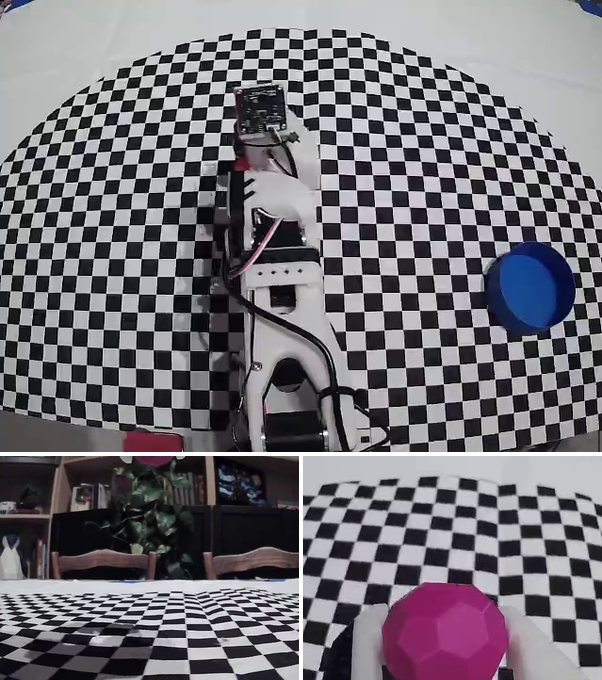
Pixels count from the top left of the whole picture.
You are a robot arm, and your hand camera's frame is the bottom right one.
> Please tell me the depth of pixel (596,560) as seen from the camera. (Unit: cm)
Looks like 30.4 centimetres.
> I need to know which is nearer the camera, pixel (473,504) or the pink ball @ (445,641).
the pink ball @ (445,641)
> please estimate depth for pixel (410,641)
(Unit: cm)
I'd say 9.3 centimetres.
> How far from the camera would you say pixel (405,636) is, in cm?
Somewhere near 9.4 centimetres.
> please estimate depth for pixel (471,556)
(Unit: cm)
Roughly 30.0 centimetres from the viewpoint.
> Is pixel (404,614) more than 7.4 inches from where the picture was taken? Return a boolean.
false
